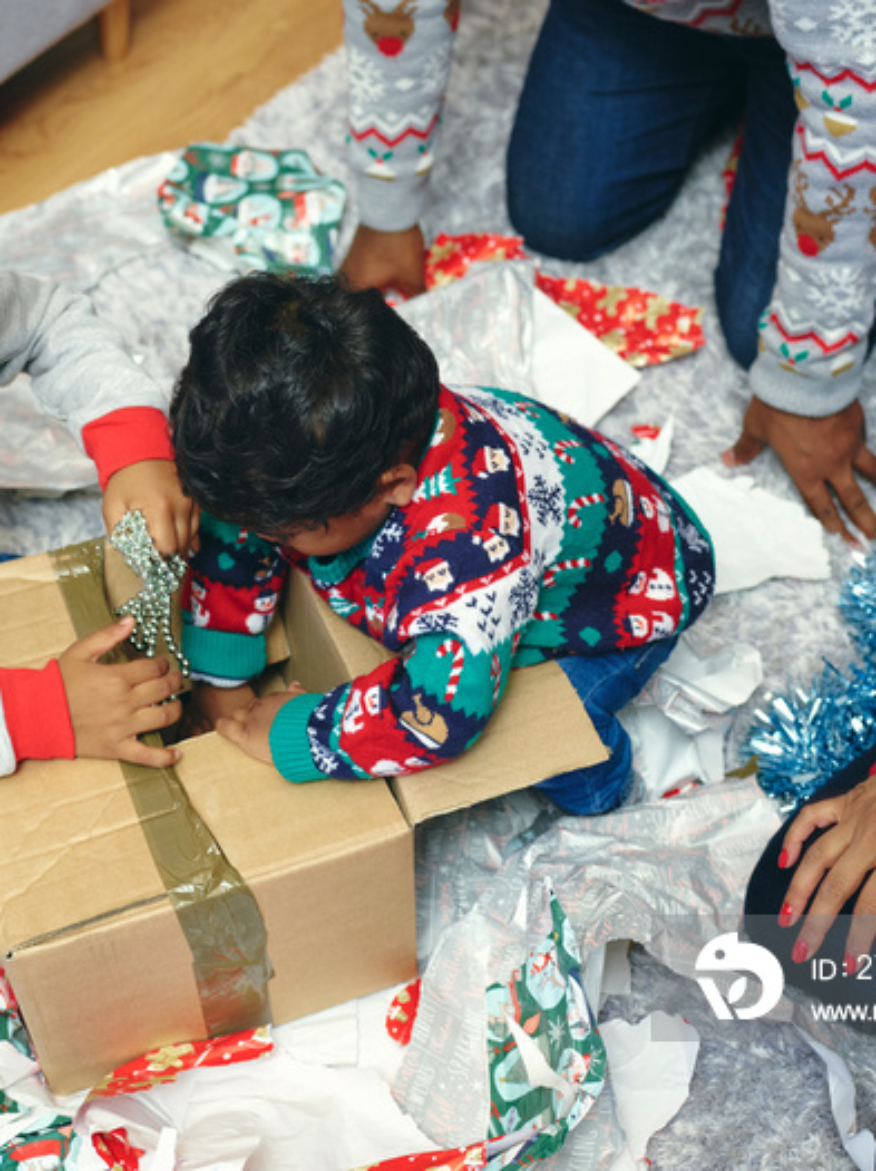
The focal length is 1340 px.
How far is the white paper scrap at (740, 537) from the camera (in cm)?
124.8
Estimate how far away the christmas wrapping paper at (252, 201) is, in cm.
148.2
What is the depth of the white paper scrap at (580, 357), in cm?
136.0
